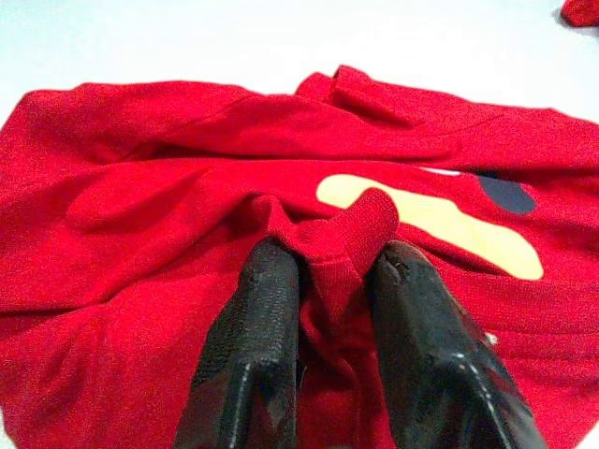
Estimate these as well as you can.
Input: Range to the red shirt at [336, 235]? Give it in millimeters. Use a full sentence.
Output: The camera is separated from the red shirt at [336, 235] by 84 mm.
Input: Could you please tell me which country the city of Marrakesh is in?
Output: Morocco
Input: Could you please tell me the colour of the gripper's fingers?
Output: Black
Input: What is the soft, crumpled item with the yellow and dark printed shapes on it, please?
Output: A piece of fabric, likely a garment
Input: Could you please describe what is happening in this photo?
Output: A gripper with two dark fingers is pinching a fold of red fabric, which looks like a garment with a printed design. The fabric lies crumpled on a white surface. A small piece of something red is also visible in the top right corner.
